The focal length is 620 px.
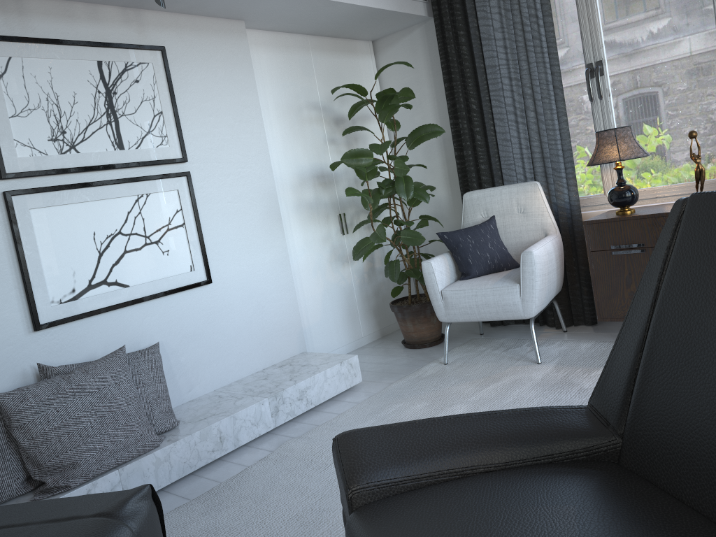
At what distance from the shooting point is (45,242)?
233 cm

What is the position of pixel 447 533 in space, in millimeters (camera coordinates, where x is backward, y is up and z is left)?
(-986, -462, -143)

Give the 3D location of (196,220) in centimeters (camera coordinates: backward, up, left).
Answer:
(-283, 11, 74)

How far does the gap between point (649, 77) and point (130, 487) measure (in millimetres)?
2926

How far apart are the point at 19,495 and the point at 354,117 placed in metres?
2.70

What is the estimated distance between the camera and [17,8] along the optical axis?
2.34m

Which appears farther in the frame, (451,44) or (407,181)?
(451,44)

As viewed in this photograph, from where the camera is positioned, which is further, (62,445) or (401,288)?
(401,288)

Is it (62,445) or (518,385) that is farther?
(518,385)

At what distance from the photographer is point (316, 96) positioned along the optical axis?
12.0 feet

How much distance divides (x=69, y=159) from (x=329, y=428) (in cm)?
148

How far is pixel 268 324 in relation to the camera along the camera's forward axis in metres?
3.12

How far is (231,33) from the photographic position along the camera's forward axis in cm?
309

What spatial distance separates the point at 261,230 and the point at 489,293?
1.17 m

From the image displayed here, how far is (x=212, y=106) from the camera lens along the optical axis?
297 cm

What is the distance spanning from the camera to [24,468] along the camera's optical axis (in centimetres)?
202

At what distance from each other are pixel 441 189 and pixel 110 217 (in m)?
2.10

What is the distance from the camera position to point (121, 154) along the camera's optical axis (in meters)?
2.58

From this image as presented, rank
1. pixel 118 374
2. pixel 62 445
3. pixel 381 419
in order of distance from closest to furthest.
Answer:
pixel 62 445 < pixel 118 374 < pixel 381 419

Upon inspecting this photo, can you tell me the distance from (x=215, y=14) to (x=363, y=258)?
1495mm

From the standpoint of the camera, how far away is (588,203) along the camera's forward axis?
3346 mm

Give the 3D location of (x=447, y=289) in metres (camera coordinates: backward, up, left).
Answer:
(-3.05, -0.23, -0.44)

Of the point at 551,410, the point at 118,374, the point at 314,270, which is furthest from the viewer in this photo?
the point at 314,270
